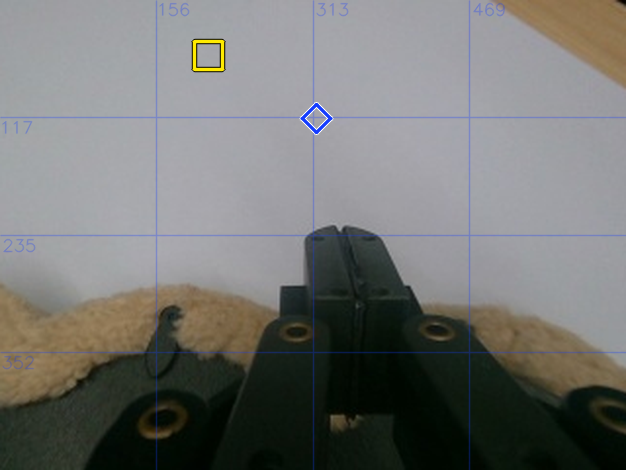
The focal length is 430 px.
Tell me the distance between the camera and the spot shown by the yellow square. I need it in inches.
9

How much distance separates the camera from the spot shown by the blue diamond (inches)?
8

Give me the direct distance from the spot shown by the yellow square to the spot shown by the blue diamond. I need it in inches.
3

